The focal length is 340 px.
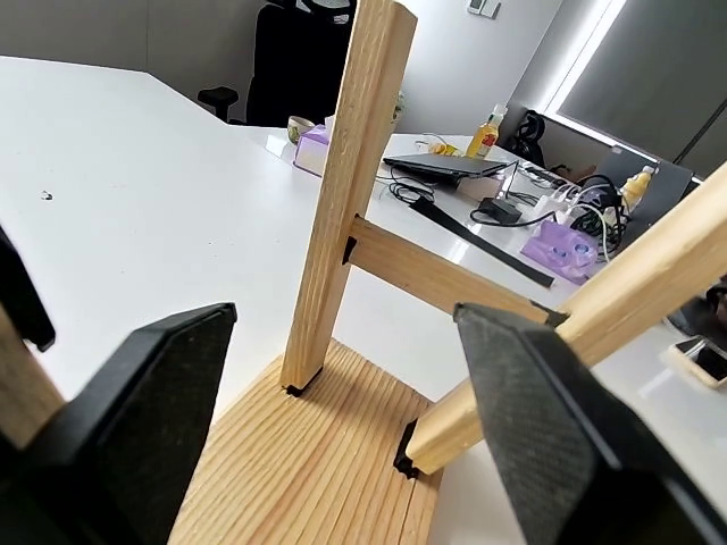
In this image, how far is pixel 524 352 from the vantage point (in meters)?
0.067

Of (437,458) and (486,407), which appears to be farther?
(437,458)

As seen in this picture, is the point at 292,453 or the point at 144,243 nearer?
the point at 292,453

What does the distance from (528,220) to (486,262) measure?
28.9 centimetres

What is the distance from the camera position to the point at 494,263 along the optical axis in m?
0.481

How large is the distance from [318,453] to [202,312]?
125 millimetres

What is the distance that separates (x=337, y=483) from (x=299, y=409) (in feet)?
0.145

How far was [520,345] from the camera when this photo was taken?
0.225 feet

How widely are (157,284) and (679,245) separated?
10.87 inches

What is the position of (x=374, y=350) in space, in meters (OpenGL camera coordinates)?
(0.013, -0.043, -0.258)

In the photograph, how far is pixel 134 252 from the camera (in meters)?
0.258

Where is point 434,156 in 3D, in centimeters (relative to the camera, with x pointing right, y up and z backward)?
(17.3, 30.6, -77.4)

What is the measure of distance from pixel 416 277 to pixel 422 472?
11.1 cm

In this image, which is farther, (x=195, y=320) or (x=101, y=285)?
(x=101, y=285)

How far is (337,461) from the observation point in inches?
7.15

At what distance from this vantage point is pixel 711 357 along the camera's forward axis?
0.424 m

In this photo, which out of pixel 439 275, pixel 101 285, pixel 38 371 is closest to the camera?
pixel 38 371

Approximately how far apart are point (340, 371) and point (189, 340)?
0.528ft

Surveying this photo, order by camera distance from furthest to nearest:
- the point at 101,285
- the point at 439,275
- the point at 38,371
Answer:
the point at 101,285 > the point at 439,275 > the point at 38,371

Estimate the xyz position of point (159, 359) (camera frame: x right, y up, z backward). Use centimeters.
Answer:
(-3.7, -1.3, -6.5)

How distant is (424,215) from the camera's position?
0.533 meters

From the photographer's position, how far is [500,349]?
7.6cm

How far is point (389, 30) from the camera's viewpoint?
127mm
